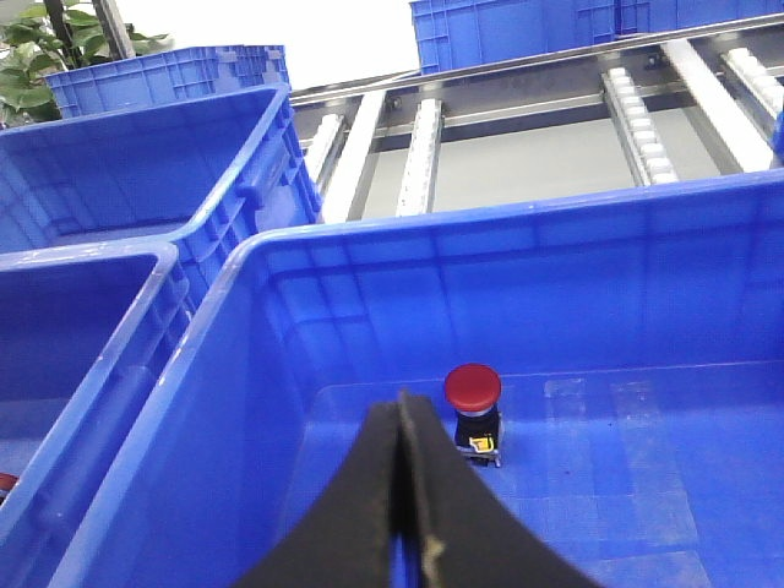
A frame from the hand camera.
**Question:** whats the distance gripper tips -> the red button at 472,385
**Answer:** 0.294 m.

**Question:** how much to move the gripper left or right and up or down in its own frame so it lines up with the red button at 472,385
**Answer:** 0.051 m to the right, then 0.136 m down.

